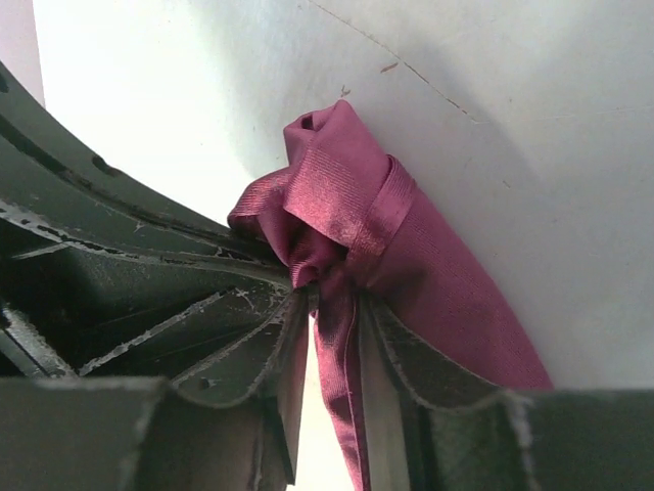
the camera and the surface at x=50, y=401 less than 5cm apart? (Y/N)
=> Y.
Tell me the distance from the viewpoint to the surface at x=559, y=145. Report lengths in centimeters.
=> 9.6cm.
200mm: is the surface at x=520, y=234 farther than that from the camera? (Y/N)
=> N.
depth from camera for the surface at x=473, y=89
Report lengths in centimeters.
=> 10.7cm.
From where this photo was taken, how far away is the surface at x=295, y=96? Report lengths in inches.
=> 6.2in.
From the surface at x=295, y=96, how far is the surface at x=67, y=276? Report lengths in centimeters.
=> 9.3cm.
